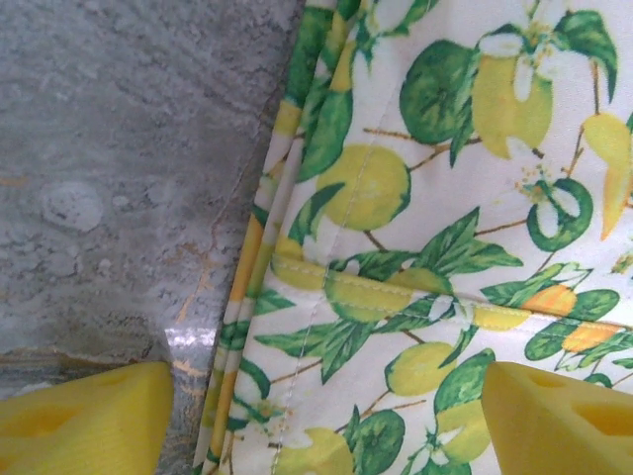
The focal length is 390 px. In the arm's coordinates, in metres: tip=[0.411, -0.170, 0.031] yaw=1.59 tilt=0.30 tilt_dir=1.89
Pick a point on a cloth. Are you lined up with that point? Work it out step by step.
Cloth: pixel (453, 239)
Spot straight below the gripper: (321, 371)
Error right in the image: about 0.032 m
Error up in the image: about 0.032 m
Image right, in the arm's axes = (cos(yaw), sin(yaw)) = (cos(1.59), sin(1.59)) = (-0.019, 1.000)
Image up, in the arm's axes = (-sin(yaw), cos(yaw)) = (-1.000, -0.019)
Move = error right * image right + error up * image up = 0.032 * (-0.019, 1.000) + 0.032 * (-1.000, -0.019) = (-0.033, 0.031) m
New position = tip + move = (0.411, -0.170) + (-0.033, 0.031) = (0.378, -0.139) m
Length of the move = sqrt((-0.033)^2 + 0.031^2) = 0.045 m
Lined up (within 0.02 m)? 0.045 >= 0.02, so no
